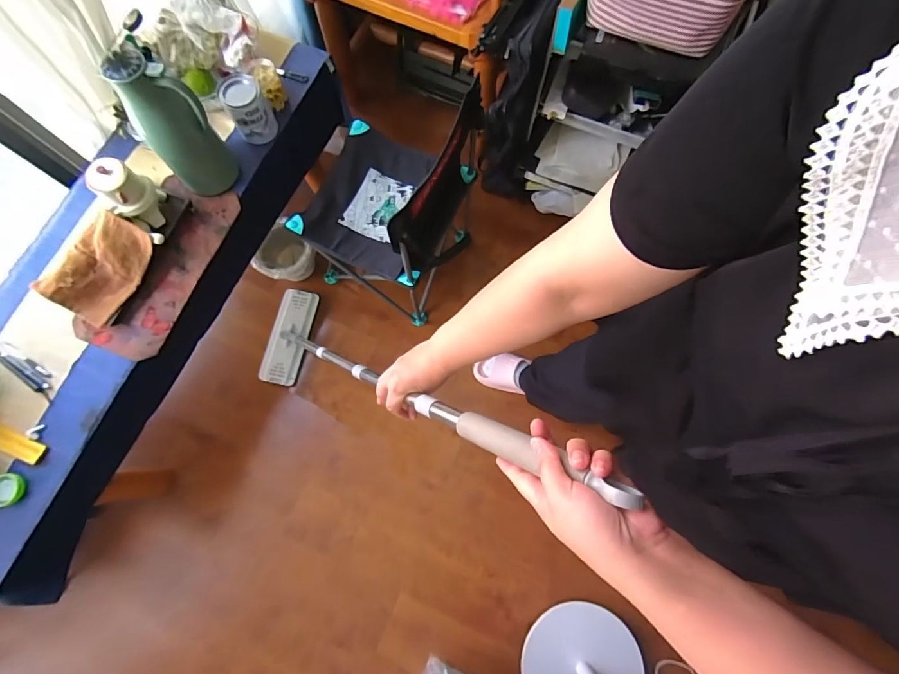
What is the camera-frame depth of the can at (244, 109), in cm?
104.1
